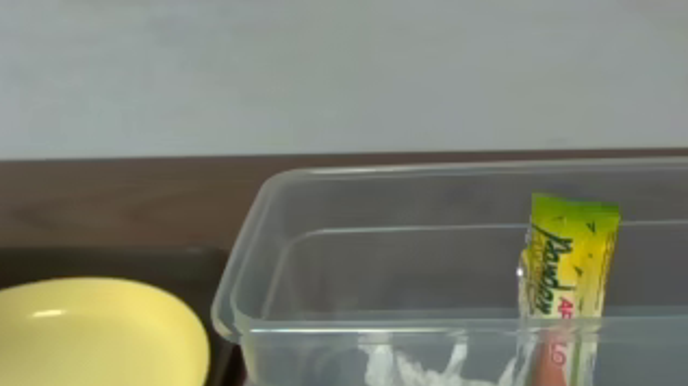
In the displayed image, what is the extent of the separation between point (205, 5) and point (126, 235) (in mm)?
199

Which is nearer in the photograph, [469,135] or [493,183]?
[493,183]

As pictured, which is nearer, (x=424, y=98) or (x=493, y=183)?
(x=493, y=183)

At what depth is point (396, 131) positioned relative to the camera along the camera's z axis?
2.015 ft

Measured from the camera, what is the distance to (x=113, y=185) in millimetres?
601

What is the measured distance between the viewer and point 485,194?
343mm

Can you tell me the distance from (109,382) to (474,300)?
7.73 inches

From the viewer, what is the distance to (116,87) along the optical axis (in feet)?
2.056

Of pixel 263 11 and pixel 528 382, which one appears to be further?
pixel 263 11

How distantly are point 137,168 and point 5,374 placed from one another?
10.86 inches

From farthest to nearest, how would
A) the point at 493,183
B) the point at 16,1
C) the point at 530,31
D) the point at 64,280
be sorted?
the point at 16,1 → the point at 530,31 → the point at 64,280 → the point at 493,183

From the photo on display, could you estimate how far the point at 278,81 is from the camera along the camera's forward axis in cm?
60.7

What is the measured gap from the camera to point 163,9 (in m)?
0.593

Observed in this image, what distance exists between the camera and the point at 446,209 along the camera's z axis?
0.349m

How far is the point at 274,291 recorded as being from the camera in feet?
0.984

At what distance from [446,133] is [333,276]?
0.901ft

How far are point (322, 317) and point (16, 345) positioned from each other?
17.5 cm

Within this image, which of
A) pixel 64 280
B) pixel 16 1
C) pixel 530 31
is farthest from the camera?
pixel 16 1

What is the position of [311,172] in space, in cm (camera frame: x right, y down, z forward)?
(-1.5, -0.9, 34.3)

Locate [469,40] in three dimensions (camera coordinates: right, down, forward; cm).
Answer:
(10.3, -12.3, 57.3)

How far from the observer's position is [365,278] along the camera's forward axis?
37.4cm

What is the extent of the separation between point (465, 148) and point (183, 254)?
0.882 feet

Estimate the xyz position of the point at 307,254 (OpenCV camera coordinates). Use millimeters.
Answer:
(-18, 31, 353)
